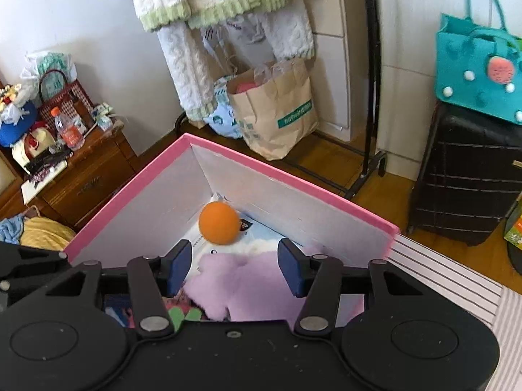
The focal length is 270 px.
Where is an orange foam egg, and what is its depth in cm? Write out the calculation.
Position in the image: (219, 222)
Edges: (219, 201), (219, 244)
Size in pixels = 244 - 201 = 43 px
Physical size: about 4.0 cm
Distance from the camera = focal length * physical size / size in pixels = 270 * 4.0 / 43 = 25.1 cm
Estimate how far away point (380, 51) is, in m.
0.710
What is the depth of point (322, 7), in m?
0.789
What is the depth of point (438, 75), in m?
0.472
